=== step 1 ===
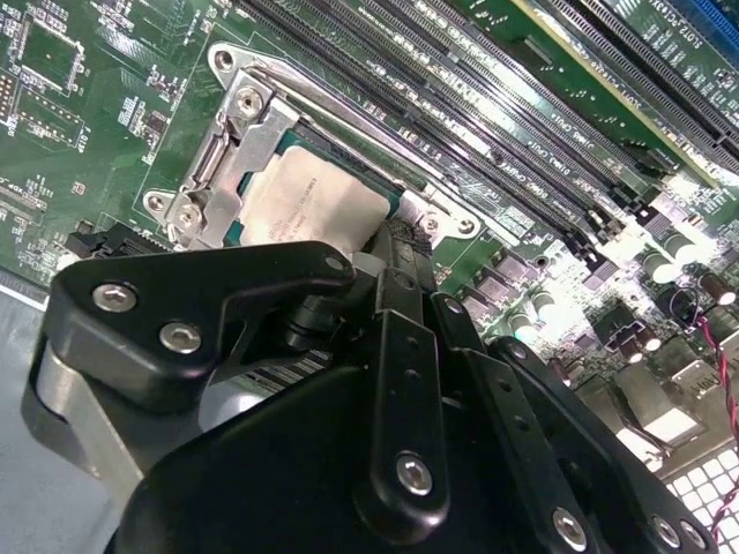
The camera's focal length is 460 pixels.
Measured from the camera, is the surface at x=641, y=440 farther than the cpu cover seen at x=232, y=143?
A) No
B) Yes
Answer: B
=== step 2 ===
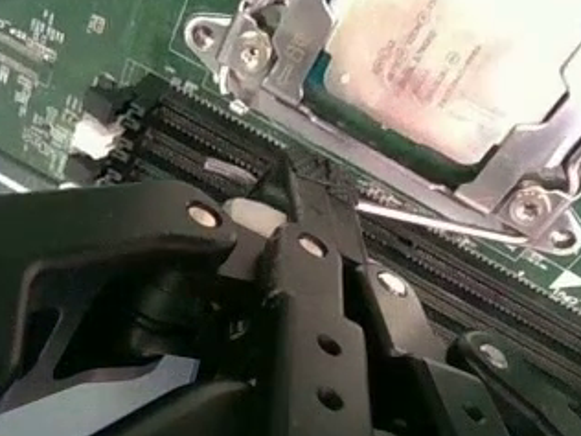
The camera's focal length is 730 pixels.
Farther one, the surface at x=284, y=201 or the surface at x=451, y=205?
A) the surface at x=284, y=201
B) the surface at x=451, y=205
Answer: B
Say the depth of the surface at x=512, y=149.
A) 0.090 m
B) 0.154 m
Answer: B
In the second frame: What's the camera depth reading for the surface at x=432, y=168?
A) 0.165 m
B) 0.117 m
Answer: A
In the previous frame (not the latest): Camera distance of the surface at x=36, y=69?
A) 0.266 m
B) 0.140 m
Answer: B
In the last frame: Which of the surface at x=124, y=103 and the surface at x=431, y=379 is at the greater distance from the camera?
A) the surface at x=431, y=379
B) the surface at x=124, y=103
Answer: B
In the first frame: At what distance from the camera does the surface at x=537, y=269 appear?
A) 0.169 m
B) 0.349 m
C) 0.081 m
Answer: A
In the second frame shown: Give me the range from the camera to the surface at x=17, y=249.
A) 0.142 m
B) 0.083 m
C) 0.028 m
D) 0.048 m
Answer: B
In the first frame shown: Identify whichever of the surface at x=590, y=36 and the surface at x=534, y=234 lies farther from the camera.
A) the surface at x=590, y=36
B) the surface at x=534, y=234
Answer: B
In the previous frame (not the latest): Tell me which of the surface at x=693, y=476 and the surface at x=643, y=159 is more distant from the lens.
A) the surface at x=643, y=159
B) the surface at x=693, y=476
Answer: B
